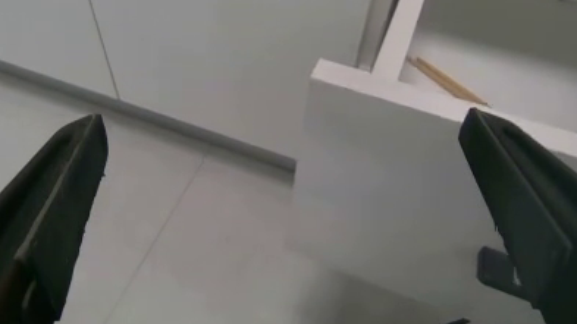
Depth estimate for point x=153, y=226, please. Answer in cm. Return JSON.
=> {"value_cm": 79.0}
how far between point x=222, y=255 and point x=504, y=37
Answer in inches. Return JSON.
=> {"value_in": 19.6}
